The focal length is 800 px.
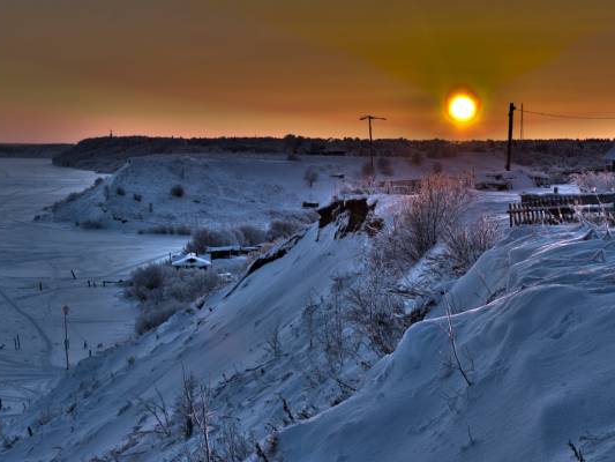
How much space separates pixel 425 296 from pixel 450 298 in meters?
0.34

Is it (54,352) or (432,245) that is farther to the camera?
(54,352)

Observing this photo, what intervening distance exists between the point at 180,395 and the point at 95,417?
3172mm

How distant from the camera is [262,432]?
6843 mm

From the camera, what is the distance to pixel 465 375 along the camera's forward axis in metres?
5.14

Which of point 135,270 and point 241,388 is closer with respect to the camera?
point 241,388

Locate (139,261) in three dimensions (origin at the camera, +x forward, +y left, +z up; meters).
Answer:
(50.30, 10.51, -1.91)

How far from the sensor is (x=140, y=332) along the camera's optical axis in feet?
79.0

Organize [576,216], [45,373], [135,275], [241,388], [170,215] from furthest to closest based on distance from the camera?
[170,215] > [135,275] > [45,373] > [576,216] > [241,388]

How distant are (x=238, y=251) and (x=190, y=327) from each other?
101 feet

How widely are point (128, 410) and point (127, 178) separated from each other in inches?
2815

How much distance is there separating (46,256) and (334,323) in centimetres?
4574

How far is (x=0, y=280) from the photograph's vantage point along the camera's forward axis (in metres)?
44.2

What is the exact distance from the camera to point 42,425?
13.6m

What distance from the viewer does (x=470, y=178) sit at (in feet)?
58.7

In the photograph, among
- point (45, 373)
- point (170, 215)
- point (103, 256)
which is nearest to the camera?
point (45, 373)

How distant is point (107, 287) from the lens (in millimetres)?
41945

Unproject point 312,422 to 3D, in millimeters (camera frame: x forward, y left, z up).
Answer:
(5460, -34, -1309)

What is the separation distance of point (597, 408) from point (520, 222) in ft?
28.4

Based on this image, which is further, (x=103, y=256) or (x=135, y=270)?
(x=103, y=256)

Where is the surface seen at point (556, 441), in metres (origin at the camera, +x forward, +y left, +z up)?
(4.05, -1.28, -1.08)

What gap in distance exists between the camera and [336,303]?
36.0 feet

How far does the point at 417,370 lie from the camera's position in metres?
5.57
